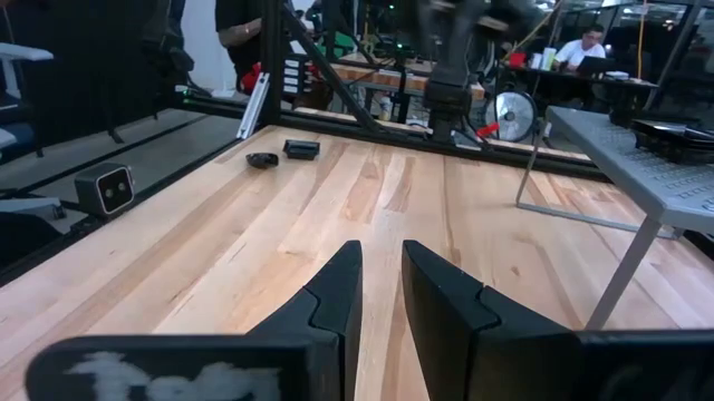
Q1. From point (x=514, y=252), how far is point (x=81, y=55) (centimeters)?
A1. 337.0

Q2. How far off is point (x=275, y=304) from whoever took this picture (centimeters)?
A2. 31.5

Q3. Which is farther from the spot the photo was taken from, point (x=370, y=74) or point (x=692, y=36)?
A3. point (x=692, y=36)

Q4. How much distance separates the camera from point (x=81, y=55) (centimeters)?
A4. 268.5

